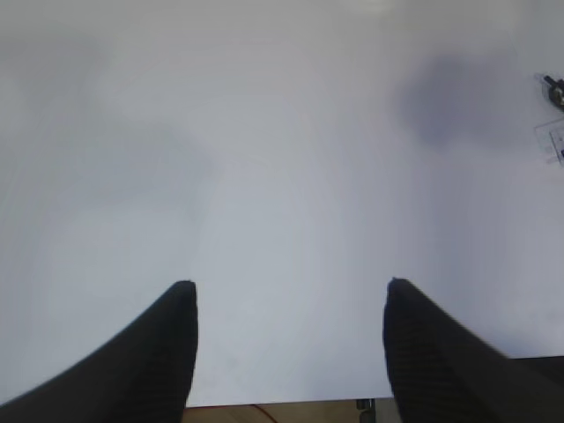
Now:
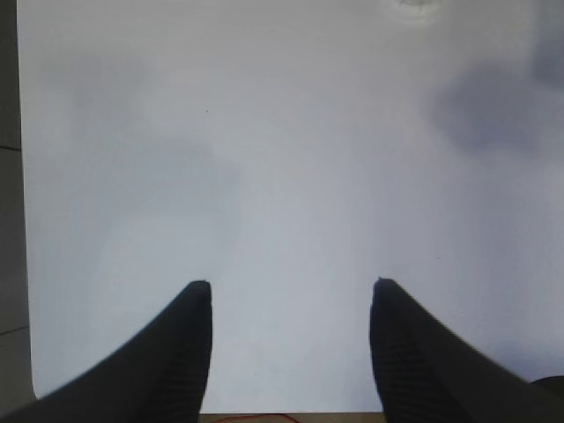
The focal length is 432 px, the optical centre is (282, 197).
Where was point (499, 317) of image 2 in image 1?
[450, 303]
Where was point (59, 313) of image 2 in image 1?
[3, 310]
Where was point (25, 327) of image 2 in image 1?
out of view
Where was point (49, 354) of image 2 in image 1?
out of view
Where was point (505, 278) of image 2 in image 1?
[456, 266]
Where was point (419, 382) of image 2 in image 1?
on the gripper
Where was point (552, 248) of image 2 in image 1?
[500, 236]
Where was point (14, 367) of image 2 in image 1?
out of view
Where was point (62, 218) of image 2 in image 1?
[3, 210]
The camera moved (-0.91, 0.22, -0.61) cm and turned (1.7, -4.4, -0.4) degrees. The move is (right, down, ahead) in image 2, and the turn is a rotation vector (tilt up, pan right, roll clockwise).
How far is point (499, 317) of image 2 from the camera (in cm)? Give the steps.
In image 1: (450, 303)
Lens distortion: small
Corrected for the turn = (450, 303) rotated by (-1.7, 4.4, 0.4) degrees = (490, 322)
Disparity in x = 490 - 499 = -9 px, too small to triangulate
Estimated depth ~ 33.4 cm
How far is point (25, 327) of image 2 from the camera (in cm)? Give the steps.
In image 1: out of view, so can't triangulate
Estimated depth ~ 41.4 cm
